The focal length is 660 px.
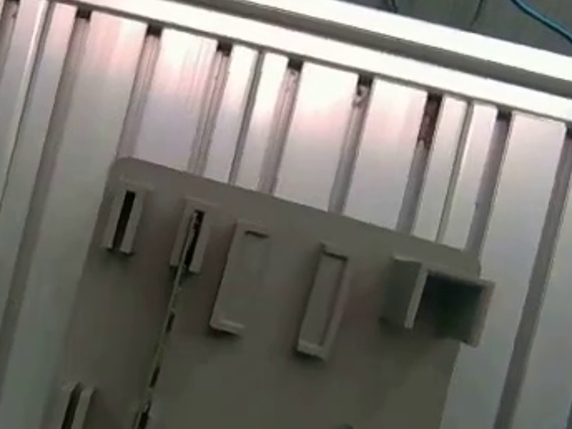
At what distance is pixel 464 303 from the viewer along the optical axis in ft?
1.132

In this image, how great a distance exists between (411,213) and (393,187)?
0.73 inches

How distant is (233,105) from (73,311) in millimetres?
141

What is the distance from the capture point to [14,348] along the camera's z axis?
338 millimetres

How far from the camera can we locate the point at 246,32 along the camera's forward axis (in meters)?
0.364

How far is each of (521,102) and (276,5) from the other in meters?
0.144

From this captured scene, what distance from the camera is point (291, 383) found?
35.4 centimetres

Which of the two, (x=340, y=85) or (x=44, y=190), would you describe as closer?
(x=44, y=190)

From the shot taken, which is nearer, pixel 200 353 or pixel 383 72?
pixel 200 353

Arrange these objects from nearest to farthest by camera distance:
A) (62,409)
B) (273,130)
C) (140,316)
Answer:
1. (62,409)
2. (140,316)
3. (273,130)

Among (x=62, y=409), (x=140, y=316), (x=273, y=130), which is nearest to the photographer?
(x=62, y=409)

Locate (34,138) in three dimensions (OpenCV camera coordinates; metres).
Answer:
(-0.136, -0.041, 0.345)

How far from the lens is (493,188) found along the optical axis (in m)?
0.384

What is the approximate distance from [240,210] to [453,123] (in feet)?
0.418

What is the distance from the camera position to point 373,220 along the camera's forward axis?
36.9 cm

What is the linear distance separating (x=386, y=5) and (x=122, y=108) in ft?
3.231

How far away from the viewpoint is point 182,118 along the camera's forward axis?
358 mm

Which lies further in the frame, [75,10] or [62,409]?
[75,10]

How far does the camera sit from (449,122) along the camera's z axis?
379mm

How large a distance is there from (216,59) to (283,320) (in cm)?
14.8

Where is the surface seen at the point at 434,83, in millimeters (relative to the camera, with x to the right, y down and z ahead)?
(80, -71, 378)

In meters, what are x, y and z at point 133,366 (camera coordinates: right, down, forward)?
(-0.081, 0.081, 0.342)

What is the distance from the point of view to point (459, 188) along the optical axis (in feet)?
1.242
